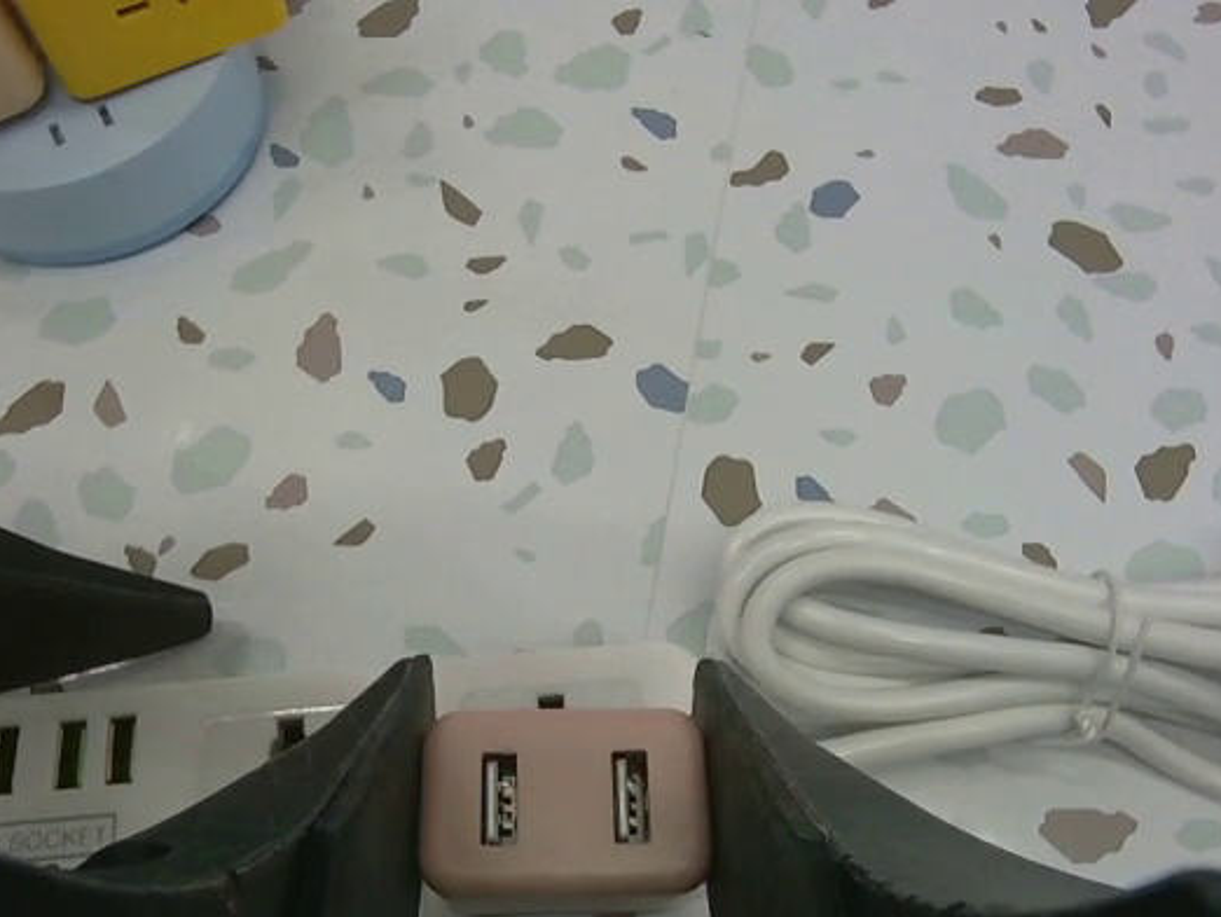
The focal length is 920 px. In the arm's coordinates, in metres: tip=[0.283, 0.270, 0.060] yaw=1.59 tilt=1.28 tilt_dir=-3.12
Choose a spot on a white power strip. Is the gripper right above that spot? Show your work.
White power strip: pixel (47, 777)
Going straight down, the gripper lands at: (568, 760)
Error right in the image ≈ -0.096 m
Error up in the image ≈ -0.010 m
Image right, in the arm's axes = (cos(yaw), sin(yaw)) = (cos(1.59), sin(1.59)) = (-0.019, 1.000)
Image up, in the arm's axes = (-sin(yaw), cos(yaw)) = (-1.000, -0.019)
Move = error right · image right + error up · image up = -0.096 · (-0.019, 1.000) + (-0.010) · (-1.000, -0.019) = (0.012, -0.096) m
Goal = tip + move = (0.283, 0.270) + (0.012, -0.096) = (0.295, 0.174) m
Distance to move = √(0.012² + (-0.096)²) = 0.097 m
Lined up (within 0.02 m)? 0.097 ≥ 0.02, so no
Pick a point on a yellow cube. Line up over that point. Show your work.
Yellow cube: pixel (104, 45)
Going straight down, the gripper lands at: (568, 760)
Error right in the image ≈ -0.112 m
Error up in the image ≈ 0.160 m
Image right, in the arm's axes = (cos(yaw), sin(yaw)) = (cos(1.59), sin(1.59)) = (-0.019, 1.000)
Image up, in the arm's axes = (-sin(yaw), cos(yaw)) = (-1.000, -0.019)
Move = error right · image right + error up · image up = -0.112 · (-0.019, 1.000) + 0.160 · (-1.000, -0.019) = (-0.158, -0.115) m
Goal = tip + move = (0.283, 0.270) + (-0.158, -0.115) = (0.125, 0.155) m
Distance to move = √((-0.158)² + (-0.115)²) = 0.195 m
Already lined up (within 0.02 m)? 0.195 ≥ 0.02, so no
